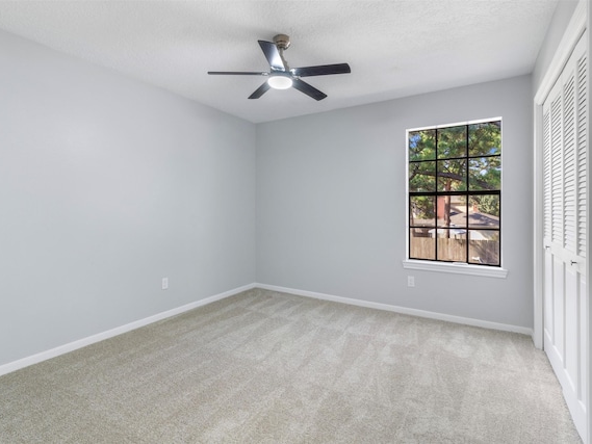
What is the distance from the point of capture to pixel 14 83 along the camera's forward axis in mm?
2325

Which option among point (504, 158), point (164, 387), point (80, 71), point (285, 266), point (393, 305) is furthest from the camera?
point (285, 266)

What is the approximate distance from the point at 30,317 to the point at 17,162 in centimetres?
123

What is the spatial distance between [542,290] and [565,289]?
2.73 feet

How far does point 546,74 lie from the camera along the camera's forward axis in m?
2.31

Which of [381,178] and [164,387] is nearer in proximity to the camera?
[164,387]

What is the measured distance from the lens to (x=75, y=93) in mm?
2690

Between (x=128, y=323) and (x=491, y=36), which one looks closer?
(x=491, y=36)

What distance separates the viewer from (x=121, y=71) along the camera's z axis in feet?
9.81

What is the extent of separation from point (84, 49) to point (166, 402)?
2830 mm

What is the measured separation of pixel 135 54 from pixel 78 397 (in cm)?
268

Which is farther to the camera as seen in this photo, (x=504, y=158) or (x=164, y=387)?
(x=504, y=158)

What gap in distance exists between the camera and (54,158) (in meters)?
2.56

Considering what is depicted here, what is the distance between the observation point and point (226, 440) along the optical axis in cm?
168

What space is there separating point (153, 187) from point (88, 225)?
77 cm

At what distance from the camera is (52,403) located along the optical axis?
77.0 inches

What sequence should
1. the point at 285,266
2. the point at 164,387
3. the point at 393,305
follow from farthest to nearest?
the point at 285,266 → the point at 393,305 → the point at 164,387

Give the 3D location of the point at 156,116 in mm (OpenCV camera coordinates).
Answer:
(-1532, -1152, 3389)

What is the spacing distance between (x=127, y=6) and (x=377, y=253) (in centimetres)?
336

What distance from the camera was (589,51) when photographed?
132cm

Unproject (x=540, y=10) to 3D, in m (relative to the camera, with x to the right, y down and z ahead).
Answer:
(1.62, -1.40, 2.14)

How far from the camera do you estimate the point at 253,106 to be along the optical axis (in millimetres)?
4039

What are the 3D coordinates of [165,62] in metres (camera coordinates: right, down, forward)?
(-1.19, -1.45, 2.82)
